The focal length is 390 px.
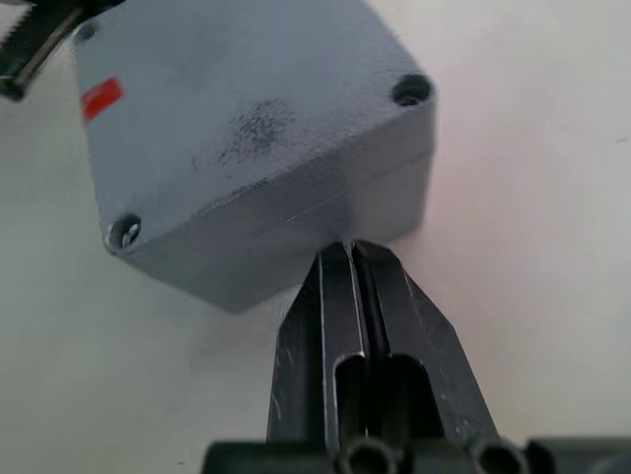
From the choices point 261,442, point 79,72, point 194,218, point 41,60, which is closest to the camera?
point 261,442

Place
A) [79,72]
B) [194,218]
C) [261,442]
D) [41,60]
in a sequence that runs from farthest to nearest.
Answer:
1. [41,60]
2. [79,72]
3. [194,218]
4. [261,442]

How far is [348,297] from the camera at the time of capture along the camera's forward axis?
7.7 centimetres

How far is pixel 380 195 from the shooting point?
0.280ft

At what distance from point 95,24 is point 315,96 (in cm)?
7.1

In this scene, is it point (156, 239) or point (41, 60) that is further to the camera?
point (41, 60)

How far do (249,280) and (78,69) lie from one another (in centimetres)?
6.8

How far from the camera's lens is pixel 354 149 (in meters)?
0.071

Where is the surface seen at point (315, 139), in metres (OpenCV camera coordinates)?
(0.000, -0.017, 0.069)

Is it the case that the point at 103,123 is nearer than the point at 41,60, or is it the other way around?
the point at 103,123

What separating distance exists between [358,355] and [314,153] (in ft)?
0.115

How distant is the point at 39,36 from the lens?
130 millimetres

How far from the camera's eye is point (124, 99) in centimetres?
8.6

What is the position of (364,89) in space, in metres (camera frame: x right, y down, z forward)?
(0.009, -0.027, 0.072)

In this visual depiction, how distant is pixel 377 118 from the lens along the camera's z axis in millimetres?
68

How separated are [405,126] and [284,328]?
0.147 feet

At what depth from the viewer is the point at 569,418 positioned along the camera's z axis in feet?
0.294

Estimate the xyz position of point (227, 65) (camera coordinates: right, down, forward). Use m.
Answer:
(-0.019, -0.036, 0.082)

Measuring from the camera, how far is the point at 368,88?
0.072 m

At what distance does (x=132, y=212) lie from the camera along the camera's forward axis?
0.237 feet

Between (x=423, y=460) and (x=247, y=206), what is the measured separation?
49 mm
